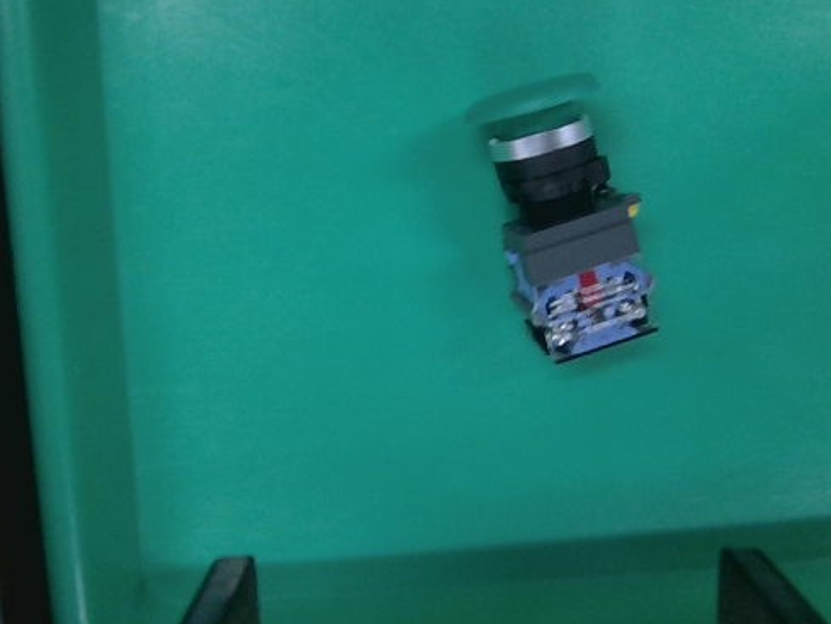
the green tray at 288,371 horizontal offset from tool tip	left 5.5 cm
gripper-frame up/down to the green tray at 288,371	up 2.5 cm
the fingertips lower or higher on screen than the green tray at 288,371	lower
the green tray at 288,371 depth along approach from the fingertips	8.8 cm
